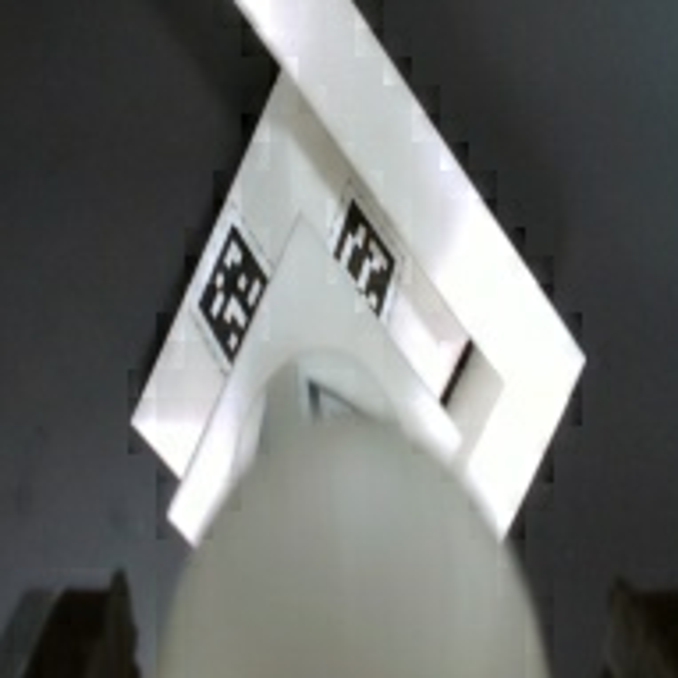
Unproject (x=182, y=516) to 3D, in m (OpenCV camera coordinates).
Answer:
(-0.041, 0.026, 0.146)

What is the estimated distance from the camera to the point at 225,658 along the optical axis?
0.072 metres

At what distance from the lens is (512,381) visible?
18.7 centimetres

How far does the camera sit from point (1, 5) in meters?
0.180

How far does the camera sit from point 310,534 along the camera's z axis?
7.4cm

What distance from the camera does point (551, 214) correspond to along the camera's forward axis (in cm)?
21.3

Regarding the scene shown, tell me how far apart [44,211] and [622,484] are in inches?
8.93

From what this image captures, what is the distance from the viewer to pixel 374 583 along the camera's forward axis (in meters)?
0.071

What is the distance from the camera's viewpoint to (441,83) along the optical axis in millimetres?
202

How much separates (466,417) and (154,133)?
0.122 metres

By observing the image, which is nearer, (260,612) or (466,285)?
(260,612)

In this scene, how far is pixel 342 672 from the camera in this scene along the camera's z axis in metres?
0.069

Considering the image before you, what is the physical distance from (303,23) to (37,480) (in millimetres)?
132

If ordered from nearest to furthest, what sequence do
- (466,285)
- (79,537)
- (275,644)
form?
(275,644) < (466,285) < (79,537)

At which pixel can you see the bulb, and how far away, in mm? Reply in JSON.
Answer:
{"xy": [339, 583], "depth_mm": 72}

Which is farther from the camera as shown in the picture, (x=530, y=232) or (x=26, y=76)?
(x=530, y=232)

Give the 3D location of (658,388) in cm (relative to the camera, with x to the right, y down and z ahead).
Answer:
(12.8, 1.1, 22.7)

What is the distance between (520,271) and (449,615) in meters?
0.123
